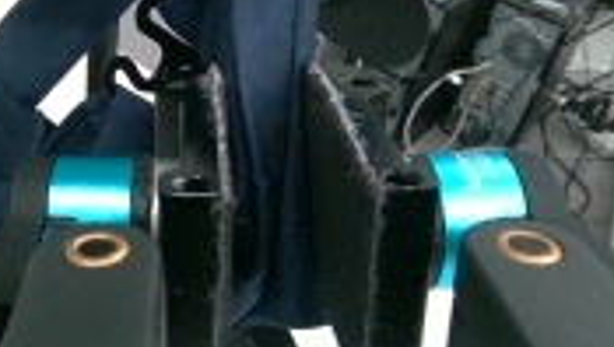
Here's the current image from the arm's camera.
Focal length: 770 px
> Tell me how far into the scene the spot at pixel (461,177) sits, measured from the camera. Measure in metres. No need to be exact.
0.08 metres
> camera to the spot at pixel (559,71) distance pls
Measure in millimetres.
1704 millimetres
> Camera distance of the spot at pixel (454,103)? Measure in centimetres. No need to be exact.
170 centimetres
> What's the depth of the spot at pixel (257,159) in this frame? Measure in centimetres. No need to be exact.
9 centimetres
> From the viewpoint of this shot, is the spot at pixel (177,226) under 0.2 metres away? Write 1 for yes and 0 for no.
1
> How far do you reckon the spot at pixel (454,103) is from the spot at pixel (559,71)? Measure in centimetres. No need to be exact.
23 centimetres
